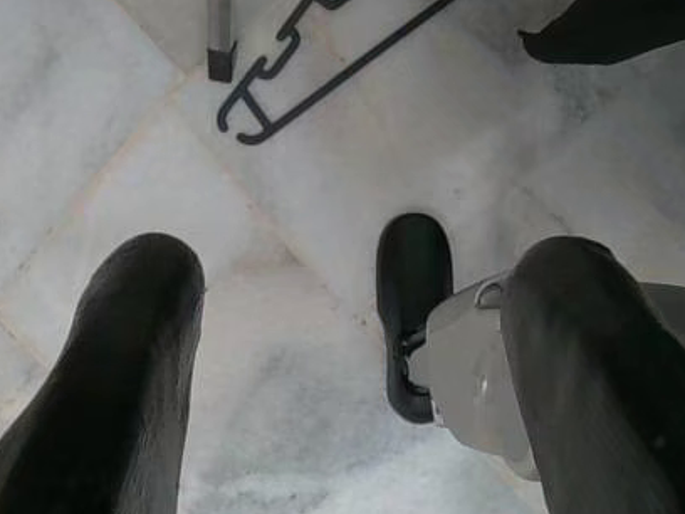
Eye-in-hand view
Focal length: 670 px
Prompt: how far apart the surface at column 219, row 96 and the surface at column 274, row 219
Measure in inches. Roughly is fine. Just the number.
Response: 5

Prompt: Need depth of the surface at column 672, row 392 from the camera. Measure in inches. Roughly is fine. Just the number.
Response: 3

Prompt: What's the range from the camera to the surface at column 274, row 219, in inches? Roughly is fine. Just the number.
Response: 25

